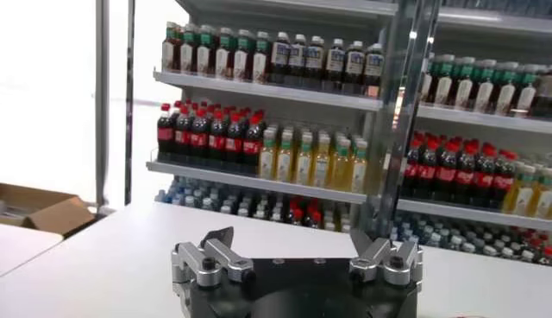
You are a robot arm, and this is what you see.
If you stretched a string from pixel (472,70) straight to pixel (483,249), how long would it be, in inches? It's about 27.2 in.
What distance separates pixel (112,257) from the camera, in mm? About 412 mm.
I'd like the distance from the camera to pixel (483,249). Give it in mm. Close to 1111 mm.
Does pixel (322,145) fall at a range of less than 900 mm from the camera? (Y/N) N
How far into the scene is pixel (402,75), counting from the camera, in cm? About 94.2 cm.
